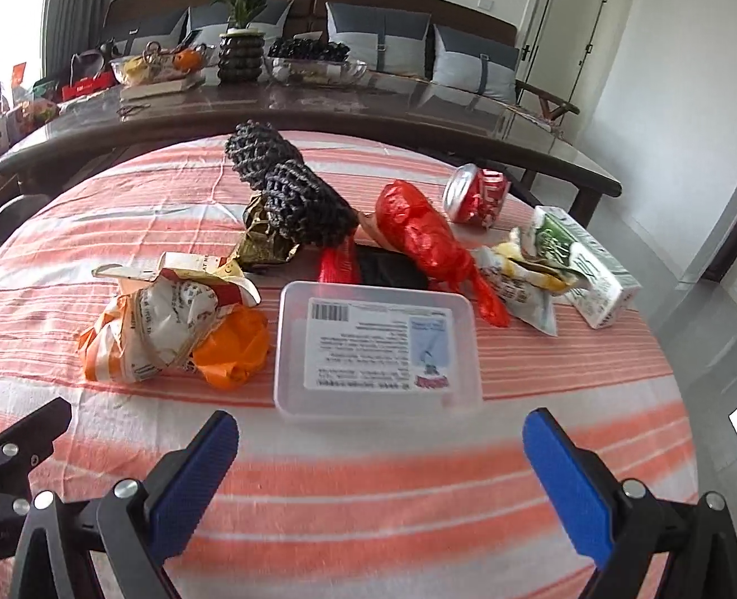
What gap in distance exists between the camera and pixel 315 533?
0.116 m

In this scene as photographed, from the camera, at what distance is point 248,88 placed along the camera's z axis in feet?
1.875

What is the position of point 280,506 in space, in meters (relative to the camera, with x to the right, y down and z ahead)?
(-0.037, 0.085, 0.121)

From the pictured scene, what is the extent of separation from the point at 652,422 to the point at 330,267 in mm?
261

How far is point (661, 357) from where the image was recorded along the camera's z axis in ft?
0.798

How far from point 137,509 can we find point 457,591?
127 millimetres

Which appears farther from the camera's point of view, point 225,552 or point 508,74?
point 508,74

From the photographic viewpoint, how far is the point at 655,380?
21.5 centimetres

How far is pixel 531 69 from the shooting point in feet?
8.534

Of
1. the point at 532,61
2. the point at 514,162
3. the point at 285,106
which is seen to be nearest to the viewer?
the point at 285,106

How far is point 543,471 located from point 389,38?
2.050 m

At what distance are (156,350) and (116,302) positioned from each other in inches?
1.34

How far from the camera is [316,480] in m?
0.134

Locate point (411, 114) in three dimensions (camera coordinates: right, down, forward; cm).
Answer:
(7.3, -32.2, 53.4)

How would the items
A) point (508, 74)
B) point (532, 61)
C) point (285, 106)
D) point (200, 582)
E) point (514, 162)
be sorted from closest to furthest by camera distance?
point (200, 582) < point (285, 106) < point (514, 162) < point (508, 74) < point (532, 61)

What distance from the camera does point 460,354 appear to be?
0.150 meters

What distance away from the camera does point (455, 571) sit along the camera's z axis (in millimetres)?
109

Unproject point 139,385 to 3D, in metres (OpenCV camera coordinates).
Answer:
(-0.120, 0.043, 0.146)

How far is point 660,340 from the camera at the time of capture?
1088mm

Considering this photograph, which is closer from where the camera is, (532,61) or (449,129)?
(449,129)

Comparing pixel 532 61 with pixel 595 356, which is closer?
pixel 595 356

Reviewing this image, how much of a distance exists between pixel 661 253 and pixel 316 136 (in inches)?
98.79

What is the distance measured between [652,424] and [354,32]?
6.588ft
